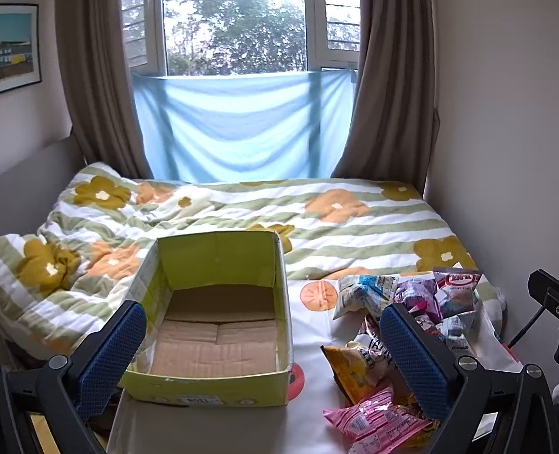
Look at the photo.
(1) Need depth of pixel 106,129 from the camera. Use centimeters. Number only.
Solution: 122
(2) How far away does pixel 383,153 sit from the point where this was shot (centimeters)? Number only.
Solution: 138
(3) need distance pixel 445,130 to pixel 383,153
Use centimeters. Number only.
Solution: 38
